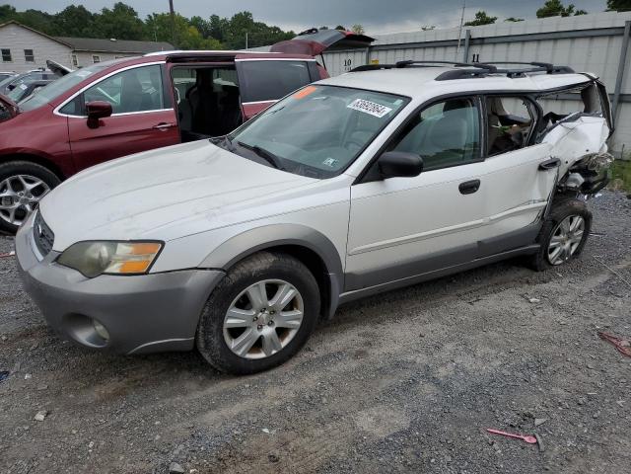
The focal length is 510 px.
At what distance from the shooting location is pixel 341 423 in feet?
8.52

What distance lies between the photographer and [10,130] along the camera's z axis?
4809 mm

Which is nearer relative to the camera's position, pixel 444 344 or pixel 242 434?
pixel 242 434

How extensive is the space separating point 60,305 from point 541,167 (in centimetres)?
348

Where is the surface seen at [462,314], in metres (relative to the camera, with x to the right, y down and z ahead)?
(1.09, 0.57, 3.77)

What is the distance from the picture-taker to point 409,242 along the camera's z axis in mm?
3357

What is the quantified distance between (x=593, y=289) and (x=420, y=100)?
2.31 m

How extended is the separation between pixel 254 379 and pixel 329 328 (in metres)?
0.78

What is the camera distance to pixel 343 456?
2.38 m

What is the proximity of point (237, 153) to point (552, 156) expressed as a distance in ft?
8.20

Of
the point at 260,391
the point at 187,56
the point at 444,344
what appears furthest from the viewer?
the point at 187,56

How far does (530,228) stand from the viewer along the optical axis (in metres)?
4.13

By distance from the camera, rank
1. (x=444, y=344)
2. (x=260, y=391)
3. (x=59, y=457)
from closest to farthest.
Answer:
(x=59, y=457) < (x=260, y=391) < (x=444, y=344)

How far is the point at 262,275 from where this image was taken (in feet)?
9.02

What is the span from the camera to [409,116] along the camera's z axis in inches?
129

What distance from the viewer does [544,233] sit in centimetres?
434

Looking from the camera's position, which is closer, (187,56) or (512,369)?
(512,369)

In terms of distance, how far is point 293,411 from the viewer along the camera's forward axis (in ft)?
8.77

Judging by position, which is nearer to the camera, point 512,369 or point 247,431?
point 247,431

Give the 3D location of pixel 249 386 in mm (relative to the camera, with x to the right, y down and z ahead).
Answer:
(-367, 837, 2855)

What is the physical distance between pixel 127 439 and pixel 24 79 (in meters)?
14.4

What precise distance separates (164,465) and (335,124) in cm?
231

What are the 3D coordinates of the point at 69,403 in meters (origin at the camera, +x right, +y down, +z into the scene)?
(-1.29, 0.87, 2.67)
